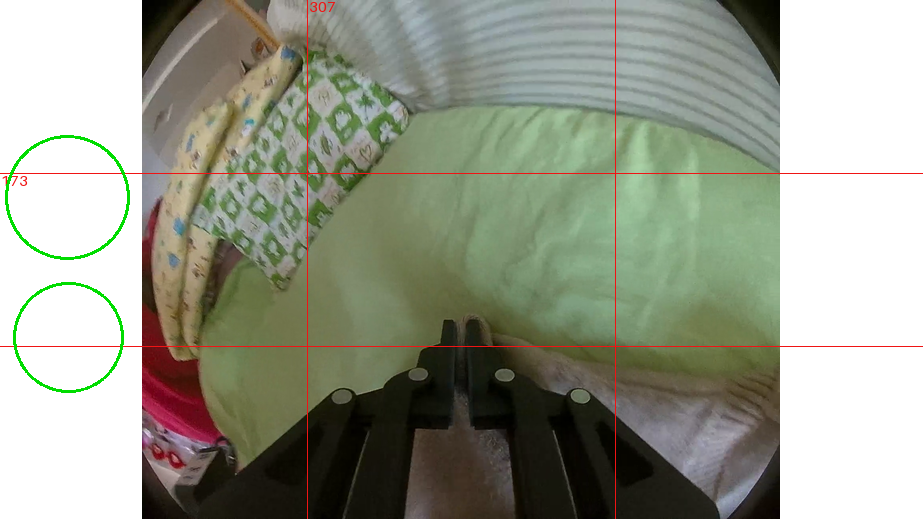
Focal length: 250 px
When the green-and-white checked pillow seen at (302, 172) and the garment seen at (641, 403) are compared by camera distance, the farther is the green-and-white checked pillow.
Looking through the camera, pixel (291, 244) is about 0.291 m away.
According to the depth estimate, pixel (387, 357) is 0.146 m from the camera.
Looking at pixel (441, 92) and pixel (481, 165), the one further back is pixel (441, 92).
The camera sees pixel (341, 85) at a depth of 0.218 m.
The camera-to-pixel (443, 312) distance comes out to 0.133 m.
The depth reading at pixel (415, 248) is 0.160 m.
